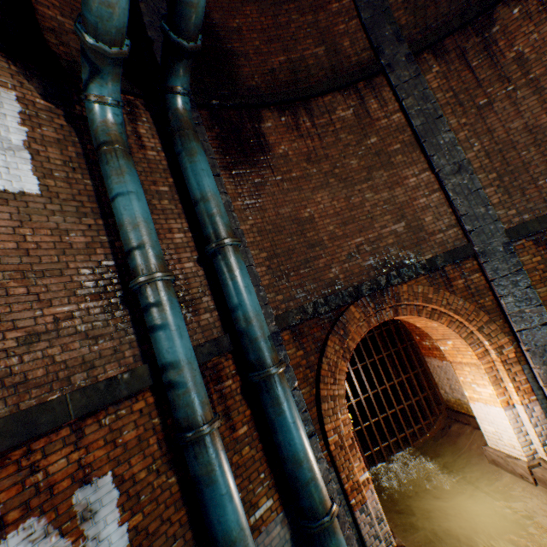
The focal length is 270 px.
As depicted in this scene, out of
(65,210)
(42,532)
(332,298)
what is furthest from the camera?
(332,298)

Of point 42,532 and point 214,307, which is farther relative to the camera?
point 214,307

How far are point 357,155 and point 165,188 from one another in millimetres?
4542

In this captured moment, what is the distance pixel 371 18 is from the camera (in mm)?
6762

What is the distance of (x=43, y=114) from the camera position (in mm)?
3922

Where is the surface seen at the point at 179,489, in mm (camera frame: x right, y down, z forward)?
(-1173, 2705, 3428)

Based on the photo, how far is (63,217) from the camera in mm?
3613

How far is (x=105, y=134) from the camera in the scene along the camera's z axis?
12.8 ft

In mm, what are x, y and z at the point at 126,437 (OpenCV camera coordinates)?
(-1739, 1931, 3227)

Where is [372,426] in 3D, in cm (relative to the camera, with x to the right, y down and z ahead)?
(289, 446, 800)

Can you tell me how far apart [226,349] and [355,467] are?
3.17 meters

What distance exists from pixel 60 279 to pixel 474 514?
8.53 meters

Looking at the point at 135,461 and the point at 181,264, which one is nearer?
the point at 135,461

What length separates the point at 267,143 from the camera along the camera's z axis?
6.32m

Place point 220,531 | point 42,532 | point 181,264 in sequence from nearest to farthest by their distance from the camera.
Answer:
point 42,532 < point 220,531 < point 181,264

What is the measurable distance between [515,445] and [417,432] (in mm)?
3023

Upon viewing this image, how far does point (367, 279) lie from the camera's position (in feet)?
19.9

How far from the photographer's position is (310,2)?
22.8 feet

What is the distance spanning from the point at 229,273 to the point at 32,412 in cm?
273

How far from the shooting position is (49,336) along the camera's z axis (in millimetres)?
3049

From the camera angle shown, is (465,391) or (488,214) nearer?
(488,214)

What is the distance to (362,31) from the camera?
22.9ft

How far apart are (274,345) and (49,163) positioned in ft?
14.0
